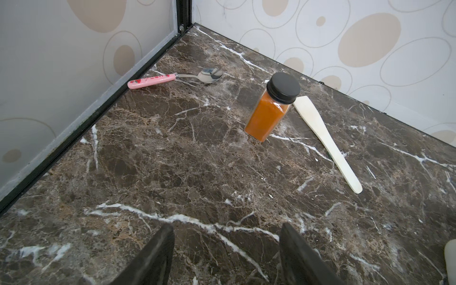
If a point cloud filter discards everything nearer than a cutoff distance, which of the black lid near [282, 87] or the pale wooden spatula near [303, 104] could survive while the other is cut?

The pale wooden spatula

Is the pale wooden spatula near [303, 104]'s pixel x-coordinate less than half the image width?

No

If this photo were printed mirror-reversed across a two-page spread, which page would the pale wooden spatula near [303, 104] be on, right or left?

Left

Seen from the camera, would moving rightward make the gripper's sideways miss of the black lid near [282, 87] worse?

No

